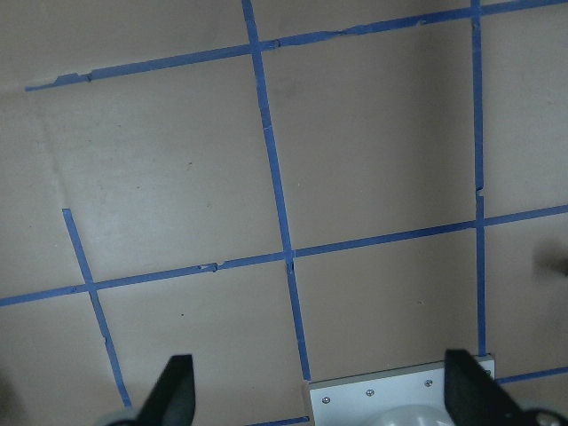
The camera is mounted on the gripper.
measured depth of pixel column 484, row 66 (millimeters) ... 451
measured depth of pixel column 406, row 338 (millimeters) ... 547
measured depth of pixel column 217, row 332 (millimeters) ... 532
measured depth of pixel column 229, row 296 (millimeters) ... 518
